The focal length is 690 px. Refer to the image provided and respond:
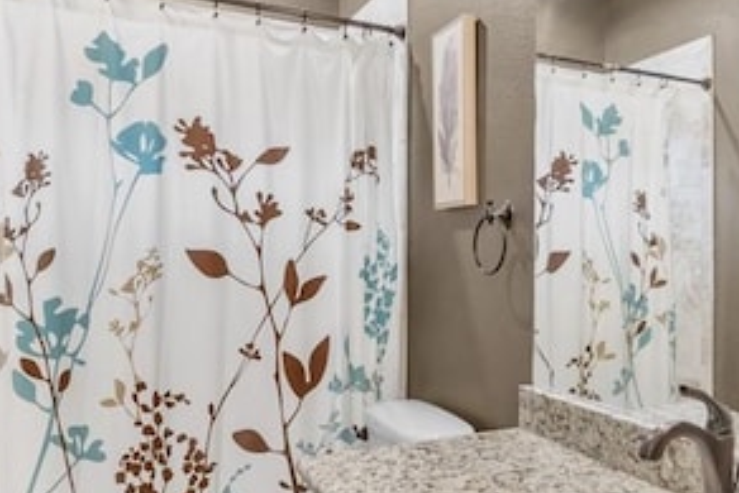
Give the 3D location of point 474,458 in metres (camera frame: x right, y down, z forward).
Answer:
(0.21, 0.42, 1.32)

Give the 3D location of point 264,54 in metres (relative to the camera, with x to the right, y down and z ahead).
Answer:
(-0.29, -0.58, 2.21)

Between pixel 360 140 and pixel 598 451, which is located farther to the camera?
pixel 360 140

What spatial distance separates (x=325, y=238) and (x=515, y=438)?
3.28ft

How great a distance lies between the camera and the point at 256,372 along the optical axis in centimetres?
219

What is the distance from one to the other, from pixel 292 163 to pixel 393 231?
0.40 m

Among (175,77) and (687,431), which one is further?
(175,77)

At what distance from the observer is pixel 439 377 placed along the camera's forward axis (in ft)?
7.00

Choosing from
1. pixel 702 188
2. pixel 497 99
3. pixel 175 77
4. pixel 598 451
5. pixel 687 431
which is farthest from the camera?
pixel 175 77

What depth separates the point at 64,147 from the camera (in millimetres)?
2062

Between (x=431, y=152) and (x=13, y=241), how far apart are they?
115cm

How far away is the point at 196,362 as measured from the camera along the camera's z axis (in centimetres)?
214

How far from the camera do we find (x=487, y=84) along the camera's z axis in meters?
1.85

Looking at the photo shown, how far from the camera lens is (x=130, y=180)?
210cm

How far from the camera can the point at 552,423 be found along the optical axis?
1450mm

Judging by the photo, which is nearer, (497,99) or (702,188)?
(702,188)

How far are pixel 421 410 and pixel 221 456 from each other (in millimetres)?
608

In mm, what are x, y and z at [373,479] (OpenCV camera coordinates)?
(15, 410, 1216)

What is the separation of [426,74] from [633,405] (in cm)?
134

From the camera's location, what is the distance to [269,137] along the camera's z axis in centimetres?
221

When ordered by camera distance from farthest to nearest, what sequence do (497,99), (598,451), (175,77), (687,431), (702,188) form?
(175,77) → (497,99) → (598,451) → (702,188) → (687,431)

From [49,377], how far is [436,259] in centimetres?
110

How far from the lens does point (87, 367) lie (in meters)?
2.05
